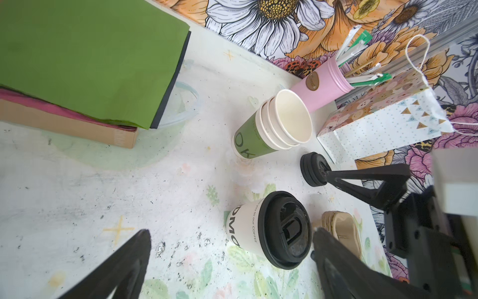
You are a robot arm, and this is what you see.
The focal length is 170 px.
(1) How far is the black lid at 284,222 in front of your fingers, counting only the gripper's forward direction?
Solution: 0.083 m
(2) For alignment with the black lid at 284,222, would you move the gripper left or right?
Solution: right
